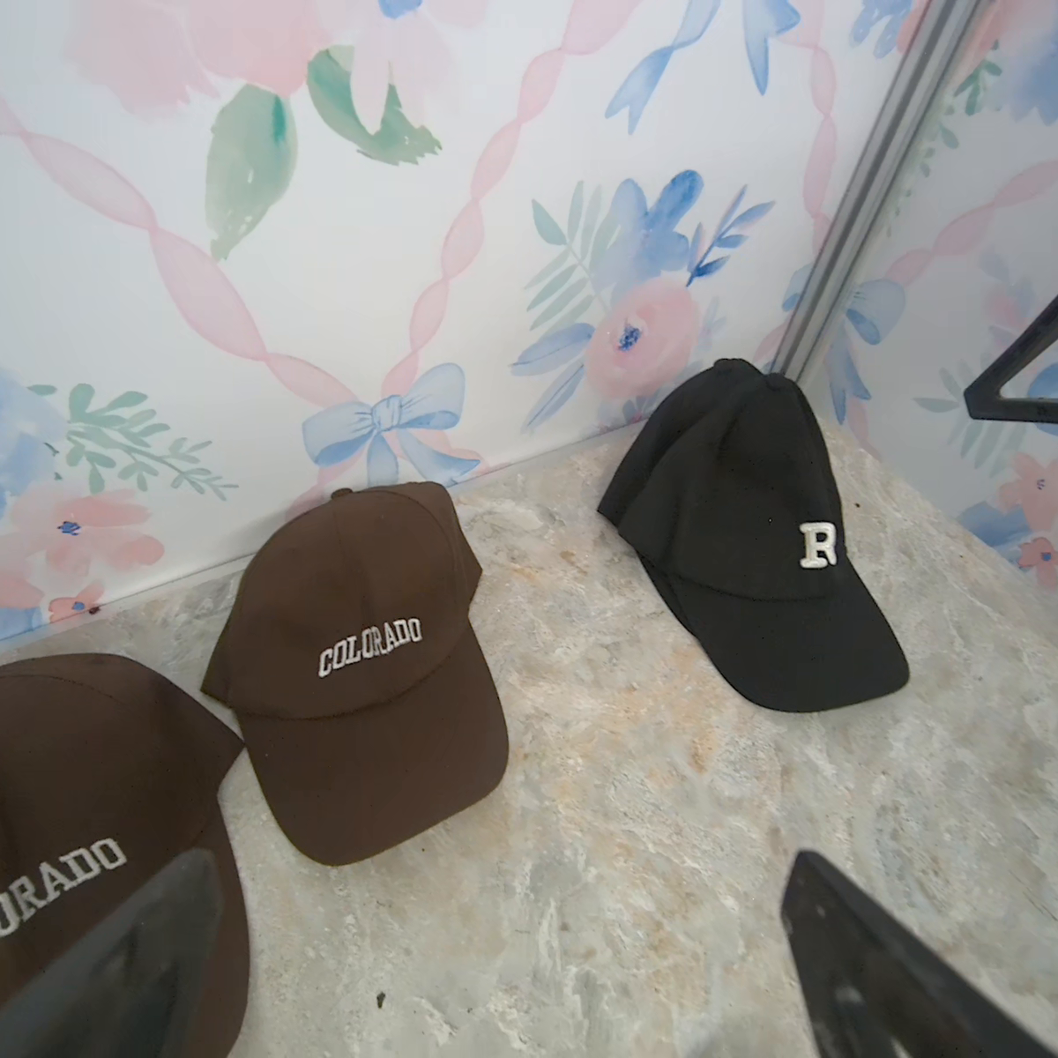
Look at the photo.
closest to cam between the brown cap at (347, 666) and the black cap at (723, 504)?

brown cap

